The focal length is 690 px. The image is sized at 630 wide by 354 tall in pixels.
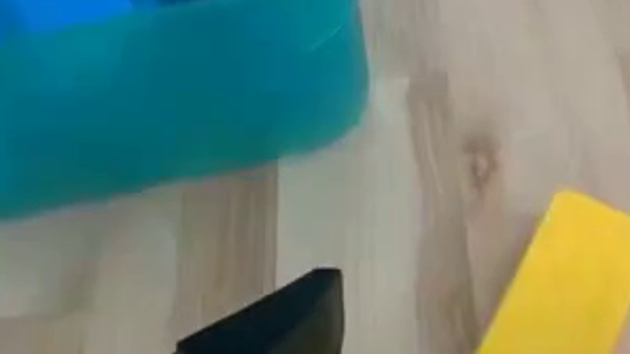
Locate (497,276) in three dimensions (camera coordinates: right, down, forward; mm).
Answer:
(44, 24, 160)

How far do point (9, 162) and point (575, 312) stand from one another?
137 mm

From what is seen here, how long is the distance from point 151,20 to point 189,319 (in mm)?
74

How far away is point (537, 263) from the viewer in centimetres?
14.1

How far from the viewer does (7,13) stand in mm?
176

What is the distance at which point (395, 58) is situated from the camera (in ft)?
0.644

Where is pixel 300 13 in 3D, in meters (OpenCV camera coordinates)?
(-0.002, -0.033, 0.140)

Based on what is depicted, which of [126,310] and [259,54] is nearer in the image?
[259,54]

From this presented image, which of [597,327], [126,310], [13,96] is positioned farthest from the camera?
[126,310]

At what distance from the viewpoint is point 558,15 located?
189 millimetres

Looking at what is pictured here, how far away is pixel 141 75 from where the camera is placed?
15.4cm

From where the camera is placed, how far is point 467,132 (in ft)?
0.589

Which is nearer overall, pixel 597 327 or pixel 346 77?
pixel 597 327

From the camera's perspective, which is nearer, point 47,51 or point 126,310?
point 47,51

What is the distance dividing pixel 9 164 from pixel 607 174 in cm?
14.6

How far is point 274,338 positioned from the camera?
0.080 metres

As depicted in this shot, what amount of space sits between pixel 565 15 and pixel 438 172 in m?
0.062

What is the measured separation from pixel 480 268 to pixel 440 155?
33mm

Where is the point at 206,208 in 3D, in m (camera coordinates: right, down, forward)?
(-0.027, 0.008, 0.189)

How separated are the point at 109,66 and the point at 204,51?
0.064 feet

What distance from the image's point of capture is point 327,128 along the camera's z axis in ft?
0.593

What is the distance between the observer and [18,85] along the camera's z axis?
0.155m

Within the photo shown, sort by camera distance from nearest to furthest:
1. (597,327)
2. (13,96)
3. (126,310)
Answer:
(597,327) → (13,96) → (126,310)
